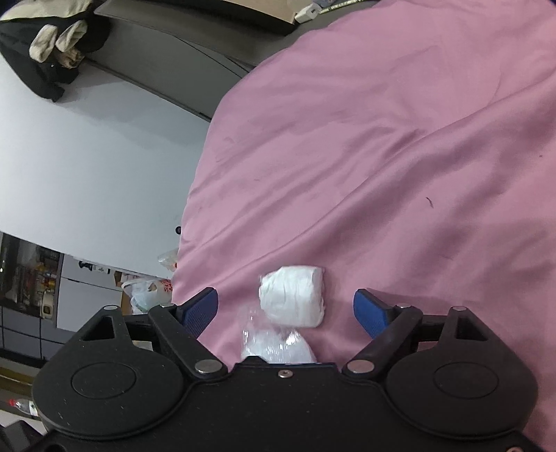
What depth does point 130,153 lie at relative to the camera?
3.373 feet

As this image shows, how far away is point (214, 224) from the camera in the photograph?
0.28 m

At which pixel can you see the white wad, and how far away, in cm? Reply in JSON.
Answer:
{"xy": [292, 296], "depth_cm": 15.5}

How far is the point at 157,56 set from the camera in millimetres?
827

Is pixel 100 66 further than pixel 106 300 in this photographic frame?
No

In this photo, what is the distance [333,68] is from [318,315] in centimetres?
20.9

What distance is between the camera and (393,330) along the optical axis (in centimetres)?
7.4

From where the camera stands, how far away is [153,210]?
3.691 feet

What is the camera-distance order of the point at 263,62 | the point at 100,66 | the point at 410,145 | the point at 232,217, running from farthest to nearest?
1. the point at 100,66
2. the point at 263,62
3. the point at 232,217
4. the point at 410,145

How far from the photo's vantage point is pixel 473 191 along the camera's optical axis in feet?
0.35

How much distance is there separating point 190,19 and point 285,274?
1.591 feet

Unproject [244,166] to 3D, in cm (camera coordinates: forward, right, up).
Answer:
(26.1, -4.3, 6.6)

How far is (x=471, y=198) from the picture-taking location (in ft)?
0.35

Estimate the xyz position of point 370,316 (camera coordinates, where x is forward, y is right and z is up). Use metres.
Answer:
(0.105, 0.037, -0.038)

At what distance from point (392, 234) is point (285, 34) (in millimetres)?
453

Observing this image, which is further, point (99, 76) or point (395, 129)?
point (99, 76)

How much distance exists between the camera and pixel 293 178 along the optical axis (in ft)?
0.67

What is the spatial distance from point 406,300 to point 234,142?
25.2cm
